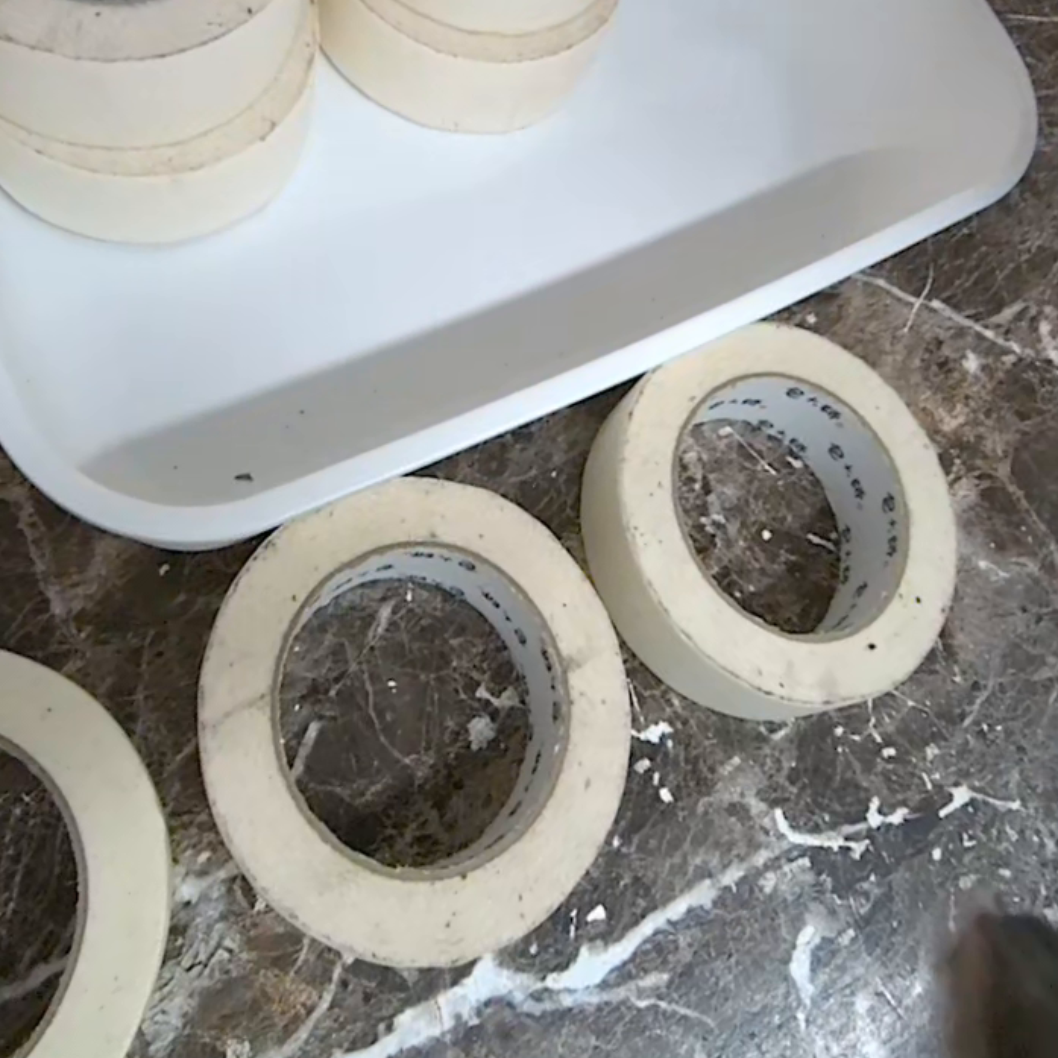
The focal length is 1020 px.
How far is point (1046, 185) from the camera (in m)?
0.441
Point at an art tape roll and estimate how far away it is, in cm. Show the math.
Pixel: (448, 536)
Endpoints: (213, 812), (615, 640)
Apparent size = sqrt((615 - 213)^2 + (812 - 640)^2) = 437 px
Actual size: about 11.4 cm
Depth = focal length * actual size / apparent size = 1020 * 11.4 / 437 = 26.6 cm
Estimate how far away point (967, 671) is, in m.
0.350
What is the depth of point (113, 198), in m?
0.307
